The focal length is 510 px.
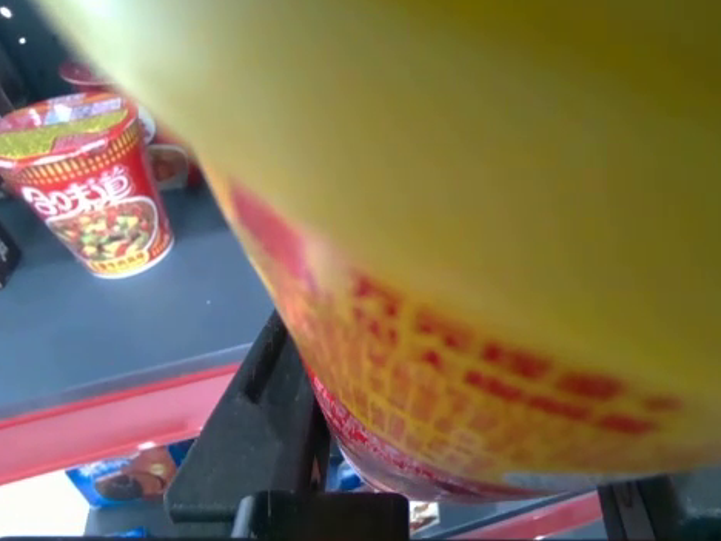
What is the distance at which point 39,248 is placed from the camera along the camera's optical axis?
41.3 cm

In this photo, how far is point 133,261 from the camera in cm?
37.4

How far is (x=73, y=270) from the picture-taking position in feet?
1.288

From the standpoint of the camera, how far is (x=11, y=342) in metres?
0.348

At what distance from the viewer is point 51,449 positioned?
0.306 meters

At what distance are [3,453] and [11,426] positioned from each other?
18 mm

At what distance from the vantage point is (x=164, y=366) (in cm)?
31.6

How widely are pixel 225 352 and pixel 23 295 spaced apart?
17.0 cm

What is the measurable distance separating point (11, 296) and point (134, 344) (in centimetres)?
11.7

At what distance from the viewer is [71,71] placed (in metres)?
0.399

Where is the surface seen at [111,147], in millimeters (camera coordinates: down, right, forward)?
(-74, -149, 322)

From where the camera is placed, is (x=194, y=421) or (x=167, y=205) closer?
(x=194, y=421)

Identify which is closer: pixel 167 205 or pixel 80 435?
pixel 80 435

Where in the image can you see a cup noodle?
(535, 227)

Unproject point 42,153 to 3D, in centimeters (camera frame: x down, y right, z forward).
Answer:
(-6.7, -18.1, 30.9)

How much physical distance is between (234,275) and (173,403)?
10.0 centimetres

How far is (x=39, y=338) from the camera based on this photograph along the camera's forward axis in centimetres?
34.8
